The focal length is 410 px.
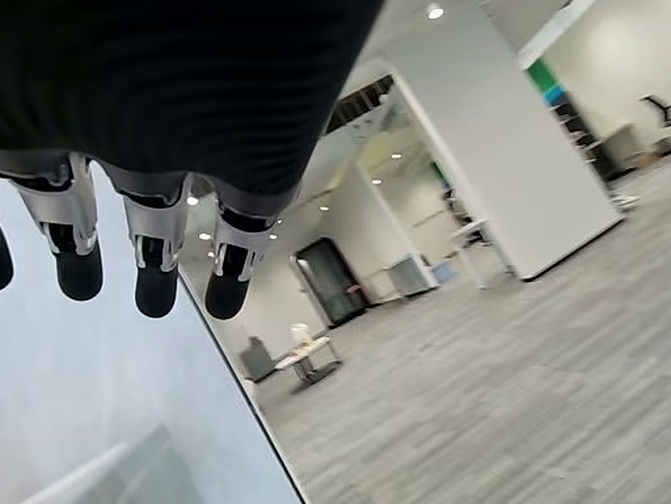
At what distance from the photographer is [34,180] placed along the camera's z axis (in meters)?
0.083

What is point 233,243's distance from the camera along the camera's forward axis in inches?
4.32

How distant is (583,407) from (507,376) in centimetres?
41.8

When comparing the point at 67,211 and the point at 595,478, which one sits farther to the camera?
the point at 595,478

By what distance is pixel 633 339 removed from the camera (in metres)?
1.468

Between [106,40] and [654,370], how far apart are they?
1577 mm

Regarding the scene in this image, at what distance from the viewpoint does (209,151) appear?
6.5 centimetres

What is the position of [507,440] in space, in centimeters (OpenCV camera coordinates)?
(54.2, 59.9, 135.0)

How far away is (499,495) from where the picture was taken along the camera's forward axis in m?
1.157

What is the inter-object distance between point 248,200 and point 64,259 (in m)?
0.092

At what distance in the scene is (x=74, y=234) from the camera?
0.403 ft

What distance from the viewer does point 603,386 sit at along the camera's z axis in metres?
1.333

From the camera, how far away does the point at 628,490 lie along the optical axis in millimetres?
958

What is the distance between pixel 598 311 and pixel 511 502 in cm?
96.4

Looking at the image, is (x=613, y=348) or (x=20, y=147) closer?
(x=20, y=147)

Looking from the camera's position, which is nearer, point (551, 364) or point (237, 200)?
point (237, 200)

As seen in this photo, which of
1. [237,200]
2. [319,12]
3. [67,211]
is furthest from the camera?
[67,211]

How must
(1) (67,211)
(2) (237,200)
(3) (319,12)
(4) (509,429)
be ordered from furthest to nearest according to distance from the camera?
(4) (509,429), (1) (67,211), (2) (237,200), (3) (319,12)

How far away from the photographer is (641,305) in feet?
5.328

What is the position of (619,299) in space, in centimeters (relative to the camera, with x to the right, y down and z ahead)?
(110.7, 19.4, 176.4)

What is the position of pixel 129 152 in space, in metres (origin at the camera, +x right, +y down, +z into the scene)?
(-0.032, -0.015, 0.062)

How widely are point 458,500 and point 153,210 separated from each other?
1.406 m
